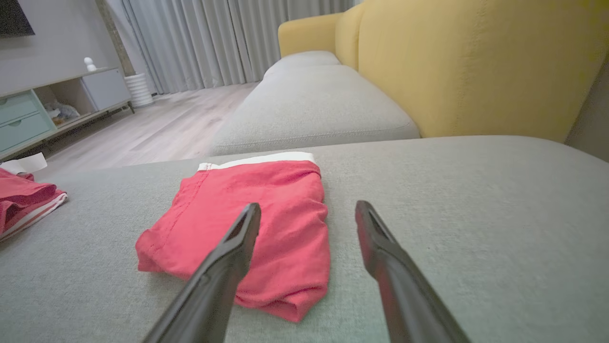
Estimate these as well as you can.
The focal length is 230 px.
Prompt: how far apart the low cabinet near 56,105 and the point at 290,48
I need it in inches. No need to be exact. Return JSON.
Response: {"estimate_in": 91}

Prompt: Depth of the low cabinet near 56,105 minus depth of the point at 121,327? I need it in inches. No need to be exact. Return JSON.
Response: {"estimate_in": 72}

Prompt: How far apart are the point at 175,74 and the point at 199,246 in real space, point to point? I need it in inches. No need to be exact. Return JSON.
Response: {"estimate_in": 162}

